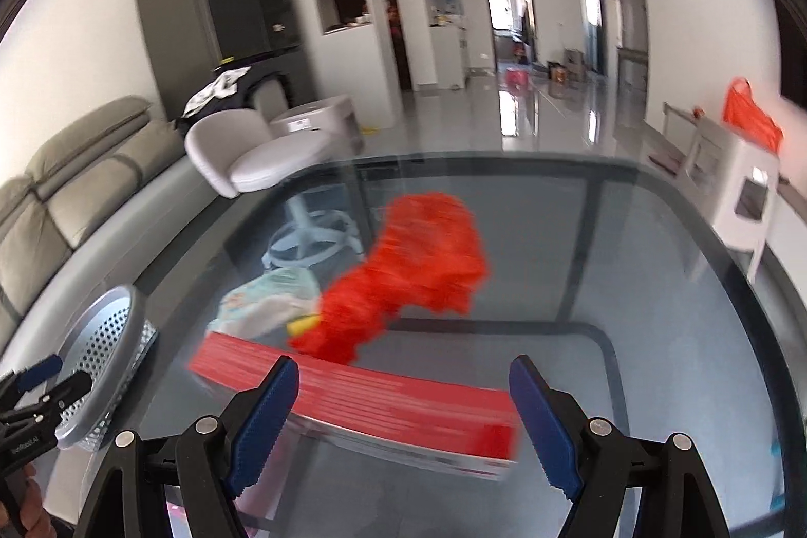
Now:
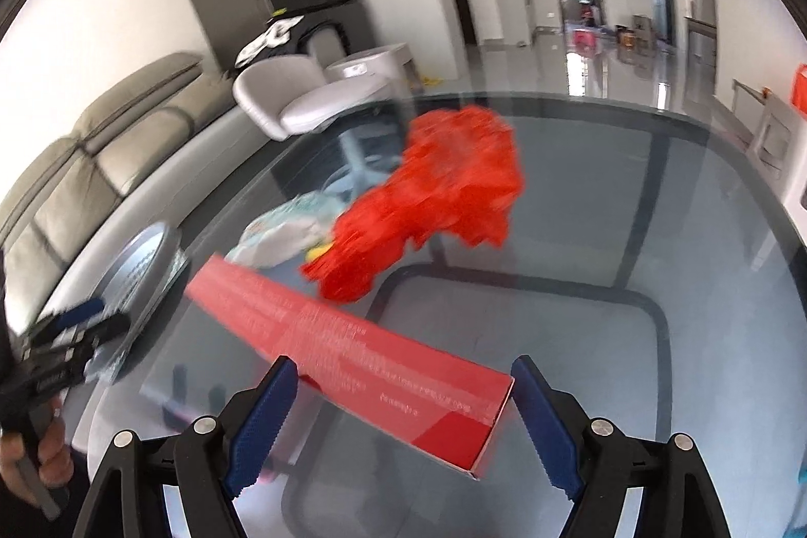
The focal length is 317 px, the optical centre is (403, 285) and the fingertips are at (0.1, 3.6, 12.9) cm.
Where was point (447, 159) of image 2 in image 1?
[424, 249]
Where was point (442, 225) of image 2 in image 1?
[418, 302]
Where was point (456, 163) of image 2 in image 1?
[432, 253]
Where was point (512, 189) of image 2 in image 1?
[479, 274]
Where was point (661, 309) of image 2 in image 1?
[606, 334]
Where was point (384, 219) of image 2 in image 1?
[369, 300]
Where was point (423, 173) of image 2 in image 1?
[400, 261]
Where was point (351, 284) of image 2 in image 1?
[340, 354]
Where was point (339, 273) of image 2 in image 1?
[328, 346]
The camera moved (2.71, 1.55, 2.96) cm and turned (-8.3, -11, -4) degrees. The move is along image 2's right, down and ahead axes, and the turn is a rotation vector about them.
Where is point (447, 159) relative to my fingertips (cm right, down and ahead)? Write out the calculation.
Match in image 1: (424, 249)
Lens distortion: small
Corrected for the turn = (424, 249) rotated by (8.3, 11, 4) degrees = (493, 203)
Disparity in x = 493 - 447 = 46 px
Pixels from centre = 493 - 403 = 90 px
Depth = (focal length * move right - pixels from centre * move ahead) / disparity = (317 * 2.71 - 90 * 2.96) / 46 = (859.07 - 266.4) / 46 = 592.67 / 46 = 12.9 cm
Right of the camera ~ 1.9 cm
Down from the camera ~ -5.5 cm
Offset = (right, down, depth) - fingertips = (1.9, -5.5, 12.9) - (0.1, 3.6, 12.9) = (1.8, -9.1, 0.0) cm
Would closing now pinch that exact spot? no
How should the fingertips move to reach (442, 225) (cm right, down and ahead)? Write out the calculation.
Match in image 1: (418, 302)
Lens distortion: small
Corrected for the turn = (418, 302) rotated by (8.3, 11, 4) degrees = (481, 259)
Disparity in x = 481 - 442 = 39 px
Pixels from centre = 481 - 403 = 78 px
Depth = (focal length * move right - pixels from centre * move ahead) / disparity = (317 * 2.71 - 78 * 2.96) / 39 = (859.07 - 230.88) / 39 = 628.19 / 39 = 16.1 cm
Right of the camera = (x - centre x) * depth / focal length = (442 - 403) * 16.1 / 317 = 2.0 cm
Down from the camera = (y - centre y) * depth / focal length = (225 - 285) * 16.1 / 317 = -3.0 cm
Offset = (right, down, depth) - fingertips = (2.0, -3.0, 16.1) - (0.1, 3.6, 12.9) = (1.9, -6.6, 3.2) cm
Would closing now pinch that exact spot? no
